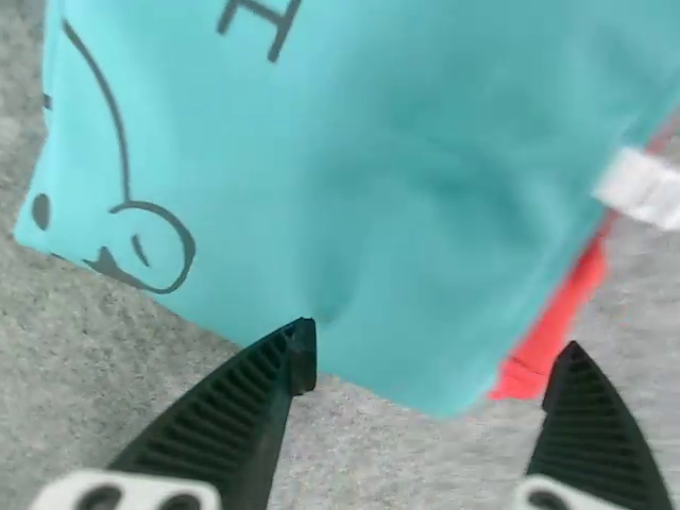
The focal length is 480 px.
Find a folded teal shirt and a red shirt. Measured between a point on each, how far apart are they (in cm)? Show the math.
Folded teal shirt: pixel (372, 158), depth ~ 14.2 cm
Red shirt: pixel (553, 319), depth ~ 14.9 cm
Gap in the image plane ~ 7.4 cm
Depth gap = 14.9 - 14.2 = 0.7 cm
Total distance = sqrt(gap in the image plane**2 + depth gap**2) = sqrt(7.4**2 + 0.7**2) = 7.4 cm
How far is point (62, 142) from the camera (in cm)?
15.2
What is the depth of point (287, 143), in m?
0.144
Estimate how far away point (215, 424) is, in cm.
9.1
